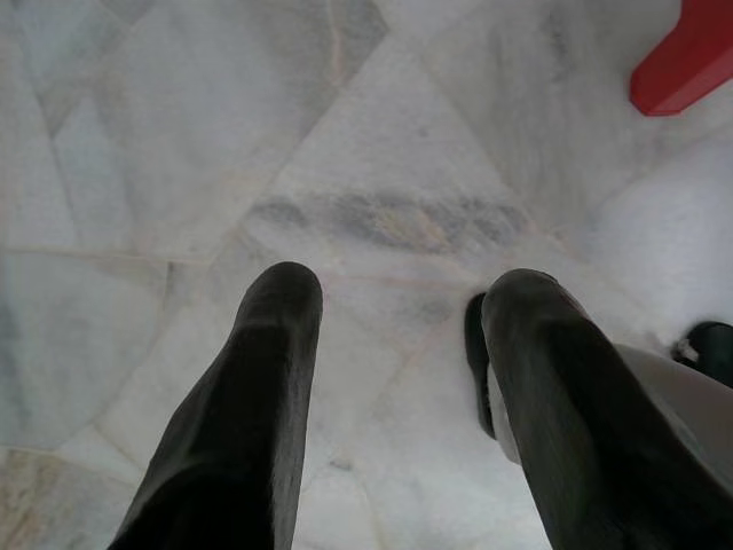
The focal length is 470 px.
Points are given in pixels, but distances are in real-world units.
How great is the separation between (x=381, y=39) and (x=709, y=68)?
0.408 metres

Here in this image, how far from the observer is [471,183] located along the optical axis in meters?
0.642

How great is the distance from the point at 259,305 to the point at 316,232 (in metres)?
0.593

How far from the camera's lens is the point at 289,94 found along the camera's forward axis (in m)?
0.690

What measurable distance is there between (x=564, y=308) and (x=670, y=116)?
68.4 centimetres

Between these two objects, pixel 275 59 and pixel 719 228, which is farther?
pixel 275 59

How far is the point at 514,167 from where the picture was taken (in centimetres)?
63.5

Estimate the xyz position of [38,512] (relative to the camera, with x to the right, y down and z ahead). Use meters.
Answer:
(-0.527, 0.382, 0.741)

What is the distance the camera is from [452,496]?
63.6cm

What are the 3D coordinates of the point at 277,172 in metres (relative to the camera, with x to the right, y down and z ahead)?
(-0.134, -0.152, 0.689)

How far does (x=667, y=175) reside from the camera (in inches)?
24.00

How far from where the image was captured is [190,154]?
2.338 ft

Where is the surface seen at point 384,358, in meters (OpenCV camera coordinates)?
(0.023, 0.117, 0.651)

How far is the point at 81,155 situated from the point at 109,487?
1.745 feet

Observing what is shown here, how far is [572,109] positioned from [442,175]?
19.8 cm

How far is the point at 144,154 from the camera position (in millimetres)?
726

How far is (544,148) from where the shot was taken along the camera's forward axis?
0.632 metres

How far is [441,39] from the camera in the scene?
0.659m

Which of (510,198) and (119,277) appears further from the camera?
(119,277)

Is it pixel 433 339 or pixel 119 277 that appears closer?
pixel 433 339

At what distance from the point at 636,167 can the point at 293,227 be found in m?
0.478
